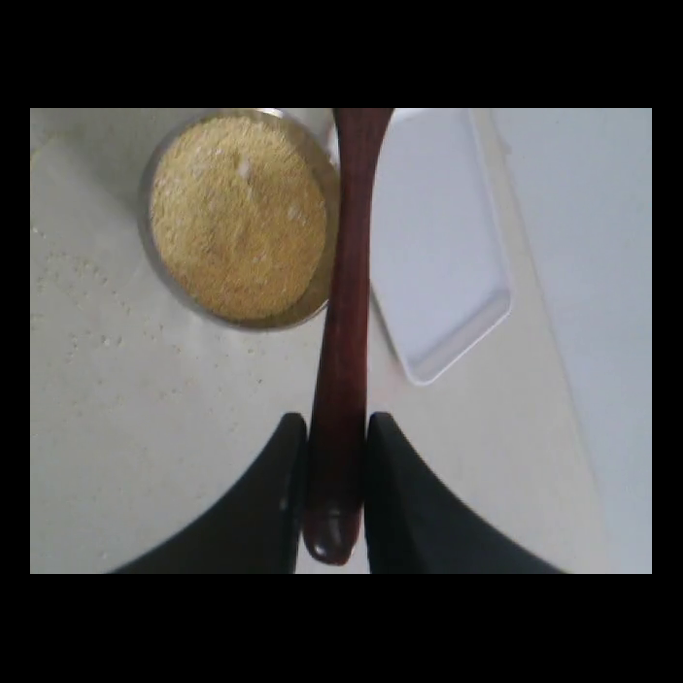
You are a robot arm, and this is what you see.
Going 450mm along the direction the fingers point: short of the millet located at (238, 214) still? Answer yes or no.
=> No.
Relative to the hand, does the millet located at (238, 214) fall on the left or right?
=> left
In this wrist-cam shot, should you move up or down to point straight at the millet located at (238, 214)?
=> up
